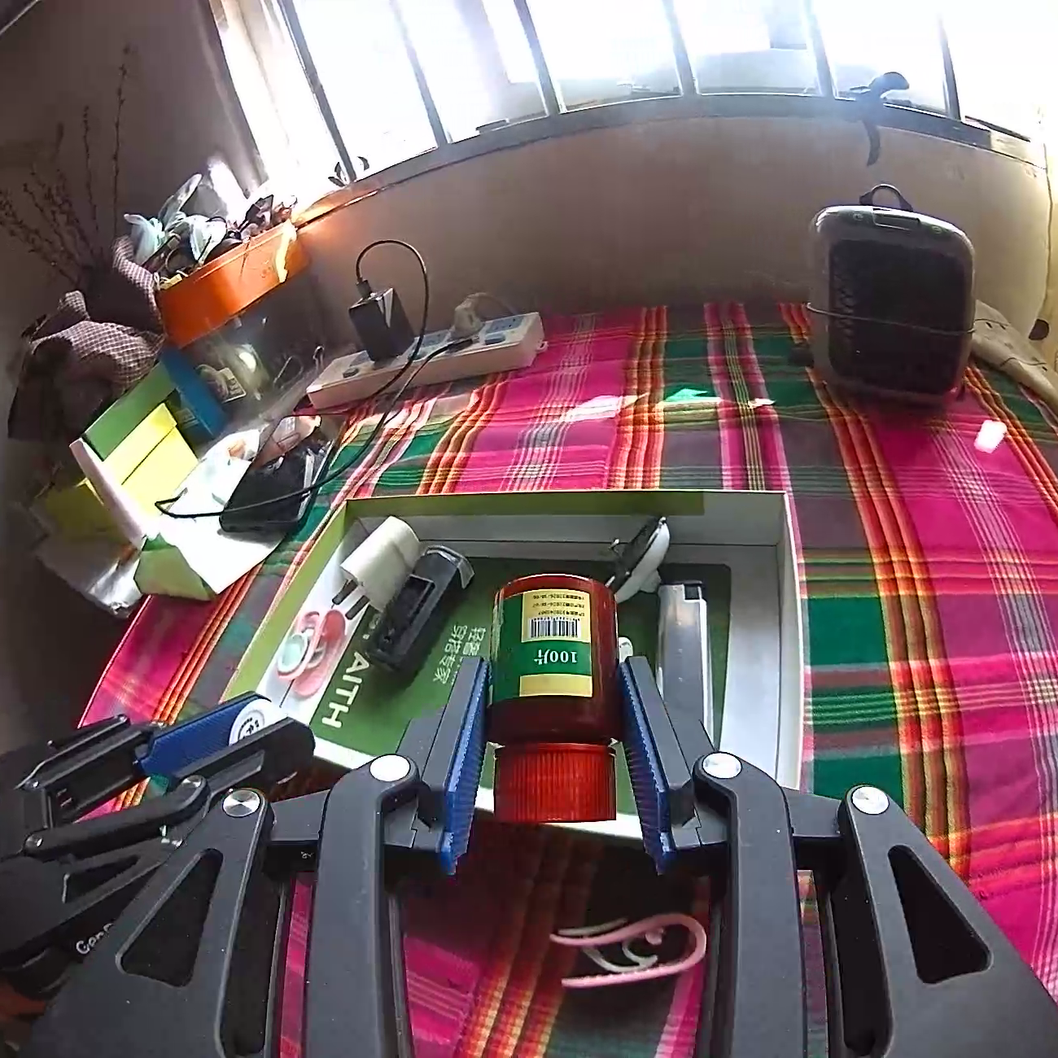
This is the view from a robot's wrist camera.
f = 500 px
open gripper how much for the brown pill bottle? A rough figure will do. Just about 3 centimeters.
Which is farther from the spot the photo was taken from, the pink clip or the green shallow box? My answer is the green shallow box.
